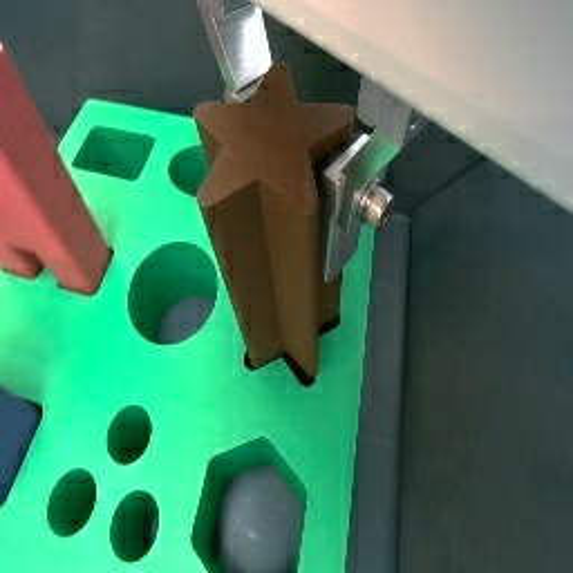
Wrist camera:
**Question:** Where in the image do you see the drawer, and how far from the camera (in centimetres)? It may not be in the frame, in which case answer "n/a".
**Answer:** n/a

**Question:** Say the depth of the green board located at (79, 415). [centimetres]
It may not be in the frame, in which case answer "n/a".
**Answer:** 17.6 cm.

